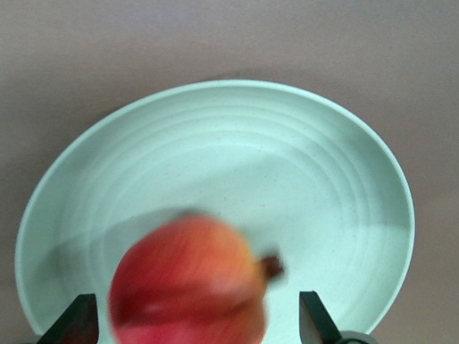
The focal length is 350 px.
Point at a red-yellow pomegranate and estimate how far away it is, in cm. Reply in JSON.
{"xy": [191, 297], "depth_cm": 15.3}
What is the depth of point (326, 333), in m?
0.12
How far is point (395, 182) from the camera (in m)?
0.19
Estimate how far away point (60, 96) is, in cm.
17.0
